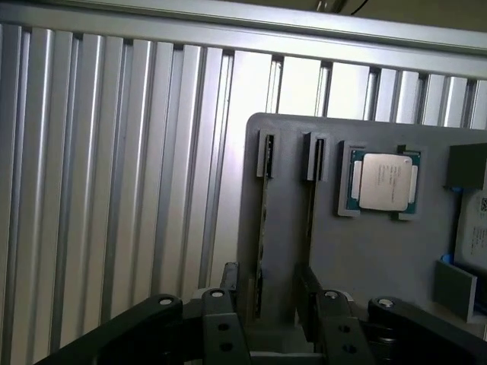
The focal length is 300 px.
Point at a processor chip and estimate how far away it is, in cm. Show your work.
Pixel: (386, 188)
Edges: (385, 210), (389, 154)
Apparent span = √((389 − 385)² + (210 − 154)²) = 56 px
True span ≈ 4.1 cm
Depth = focal length × true span / apparent span = 300 × 4.1 / 56 = 22.0 cm
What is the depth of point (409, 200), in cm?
22.4
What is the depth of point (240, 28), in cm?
24.4
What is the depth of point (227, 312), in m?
0.094
